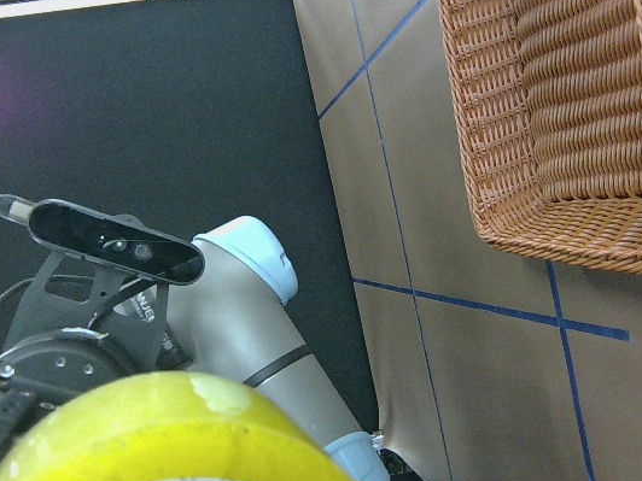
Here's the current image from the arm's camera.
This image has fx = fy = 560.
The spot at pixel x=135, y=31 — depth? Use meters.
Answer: 1.267 m
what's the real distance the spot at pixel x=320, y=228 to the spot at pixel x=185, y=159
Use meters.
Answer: 0.360 m
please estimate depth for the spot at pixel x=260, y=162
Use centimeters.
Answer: 133.0 cm
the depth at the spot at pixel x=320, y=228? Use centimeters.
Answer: 135.9 cm
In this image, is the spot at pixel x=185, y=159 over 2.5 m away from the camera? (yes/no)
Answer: No
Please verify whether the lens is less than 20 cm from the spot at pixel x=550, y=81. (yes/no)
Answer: No
